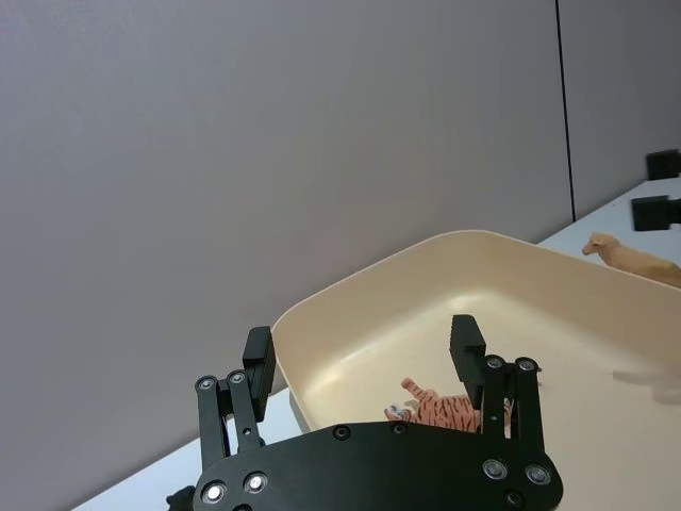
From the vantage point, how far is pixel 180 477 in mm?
349

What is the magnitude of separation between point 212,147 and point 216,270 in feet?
0.337

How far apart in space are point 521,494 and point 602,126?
55.9 centimetres

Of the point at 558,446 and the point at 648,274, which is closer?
the point at 558,446

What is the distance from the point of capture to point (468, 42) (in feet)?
1.344

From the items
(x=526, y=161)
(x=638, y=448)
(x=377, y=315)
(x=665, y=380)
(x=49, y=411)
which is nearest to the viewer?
(x=638, y=448)

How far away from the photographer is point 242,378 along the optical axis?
155 millimetres

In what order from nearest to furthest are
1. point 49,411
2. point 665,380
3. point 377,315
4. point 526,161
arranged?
point 665,380 → point 49,411 → point 377,315 → point 526,161

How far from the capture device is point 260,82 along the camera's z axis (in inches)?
13.10

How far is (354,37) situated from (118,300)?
0.291 m

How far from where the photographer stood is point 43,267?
298mm

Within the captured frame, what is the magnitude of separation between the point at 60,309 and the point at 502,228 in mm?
452

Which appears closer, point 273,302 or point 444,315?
point 273,302

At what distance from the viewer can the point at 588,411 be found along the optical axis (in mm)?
294

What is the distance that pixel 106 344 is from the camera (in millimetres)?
332

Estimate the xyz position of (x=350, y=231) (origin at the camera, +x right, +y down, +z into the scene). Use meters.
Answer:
(0.008, -0.017, 0.408)

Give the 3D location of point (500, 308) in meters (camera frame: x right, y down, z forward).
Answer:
(0.156, 0.058, 0.412)

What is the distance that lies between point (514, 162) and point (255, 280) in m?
0.321

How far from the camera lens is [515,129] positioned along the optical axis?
46.8 cm

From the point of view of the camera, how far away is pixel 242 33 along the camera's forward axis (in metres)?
0.317

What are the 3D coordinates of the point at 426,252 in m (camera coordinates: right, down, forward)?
(0.086, 0.004, 0.432)

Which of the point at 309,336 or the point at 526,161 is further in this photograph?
the point at 526,161

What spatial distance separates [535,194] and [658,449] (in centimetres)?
31.8
